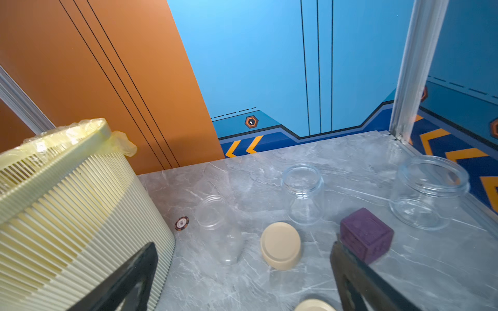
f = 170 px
Prompt: Camera view: the wide upright jar left or right of the gripper? Reply in plain English.
Response: To grasp the wide upright jar, the jaws have to slide right.

Prompt: How far should the end effector advance along its axis to be level with the wide upright jar? Reply in plain English.
Response: Measured along the approach axis, the fingertips are short of the wide upright jar by 0.162 m.

